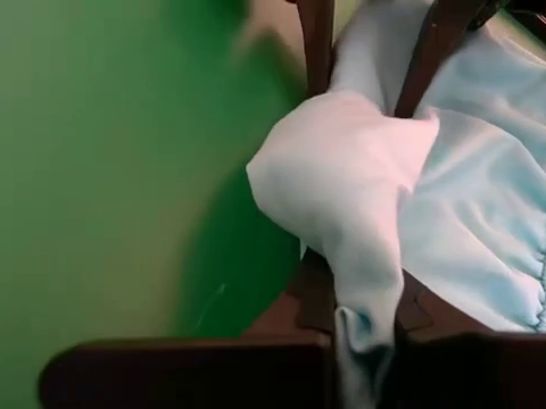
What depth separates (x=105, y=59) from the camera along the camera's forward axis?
145 millimetres

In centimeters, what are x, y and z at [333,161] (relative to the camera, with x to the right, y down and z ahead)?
(1.8, -1.2, 10.5)

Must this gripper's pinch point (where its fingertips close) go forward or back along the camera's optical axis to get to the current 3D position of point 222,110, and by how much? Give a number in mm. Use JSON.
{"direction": "forward", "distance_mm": 52}

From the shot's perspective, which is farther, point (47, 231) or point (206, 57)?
point (206, 57)

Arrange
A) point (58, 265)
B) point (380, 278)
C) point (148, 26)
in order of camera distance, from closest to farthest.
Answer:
point (380, 278) < point (58, 265) < point (148, 26)

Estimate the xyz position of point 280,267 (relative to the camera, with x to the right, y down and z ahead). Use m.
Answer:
(0.003, 0.024, 0.142)

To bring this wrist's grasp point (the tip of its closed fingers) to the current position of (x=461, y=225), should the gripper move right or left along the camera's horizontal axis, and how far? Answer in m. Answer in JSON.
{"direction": "right", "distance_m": 0.071}

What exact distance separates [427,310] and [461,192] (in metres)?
0.135

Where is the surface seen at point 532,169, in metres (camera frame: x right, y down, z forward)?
(0.143, -0.019, 0.191)

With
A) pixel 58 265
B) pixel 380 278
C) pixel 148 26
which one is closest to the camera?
pixel 380 278

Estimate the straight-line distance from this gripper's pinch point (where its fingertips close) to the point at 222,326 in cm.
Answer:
4.4

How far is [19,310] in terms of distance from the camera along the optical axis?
3.93 inches

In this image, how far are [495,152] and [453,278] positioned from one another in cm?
8.0

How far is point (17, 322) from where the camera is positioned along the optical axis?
0.324 feet

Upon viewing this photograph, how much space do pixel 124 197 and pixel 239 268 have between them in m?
0.045

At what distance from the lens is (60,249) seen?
110 millimetres

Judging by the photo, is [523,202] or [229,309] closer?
[229,309]

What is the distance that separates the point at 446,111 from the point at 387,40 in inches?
2.12

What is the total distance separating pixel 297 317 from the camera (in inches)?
2.50

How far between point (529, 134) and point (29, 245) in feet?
0.781

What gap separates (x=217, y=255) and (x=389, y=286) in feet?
0.238

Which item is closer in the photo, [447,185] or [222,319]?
[222,319]

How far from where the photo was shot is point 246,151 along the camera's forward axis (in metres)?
0.157

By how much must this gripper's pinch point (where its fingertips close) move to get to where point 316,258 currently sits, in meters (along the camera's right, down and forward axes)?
(-0.008, -0.005, -0.017)

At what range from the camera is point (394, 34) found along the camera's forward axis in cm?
17.3

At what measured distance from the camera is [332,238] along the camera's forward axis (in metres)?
0.092

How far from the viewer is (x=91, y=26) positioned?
0.486ft
